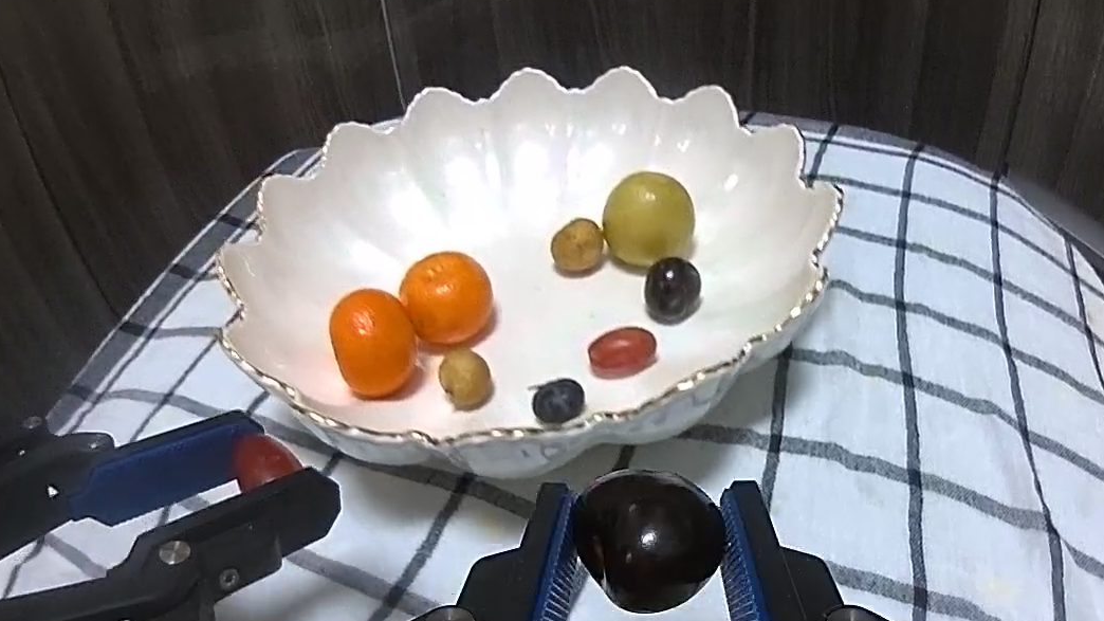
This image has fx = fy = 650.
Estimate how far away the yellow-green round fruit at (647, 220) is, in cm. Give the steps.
Actual size ~ 4.4 cm
Endpoints: (603, 220), (694, 220)
Size in pixels = 694 - 603 = 91 px
Distance = focal length * actual size / size in pixels = 650 * 4.4 / 91 = 31.4 cm
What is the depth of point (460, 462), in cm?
19.8
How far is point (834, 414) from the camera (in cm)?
26.4
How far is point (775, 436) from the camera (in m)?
0.26
